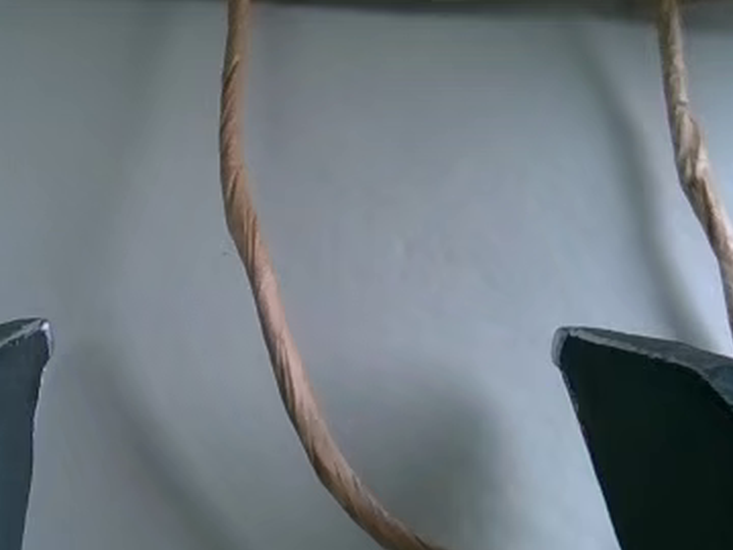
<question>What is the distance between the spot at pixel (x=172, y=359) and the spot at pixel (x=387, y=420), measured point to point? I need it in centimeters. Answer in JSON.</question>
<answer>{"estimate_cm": 3.2}</answer>
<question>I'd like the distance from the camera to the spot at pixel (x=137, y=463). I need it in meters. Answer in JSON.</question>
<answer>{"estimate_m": 0.107}</answer>
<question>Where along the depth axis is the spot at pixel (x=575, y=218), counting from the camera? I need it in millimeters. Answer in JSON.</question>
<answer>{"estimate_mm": 144}</answer>
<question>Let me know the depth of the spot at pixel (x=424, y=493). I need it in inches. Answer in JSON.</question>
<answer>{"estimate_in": 4.4}</answer>
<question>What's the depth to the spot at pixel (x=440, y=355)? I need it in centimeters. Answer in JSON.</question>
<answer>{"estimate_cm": 12.5}</answer>
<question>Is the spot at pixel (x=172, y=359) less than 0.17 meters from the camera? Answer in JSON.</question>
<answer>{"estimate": true}</answer>
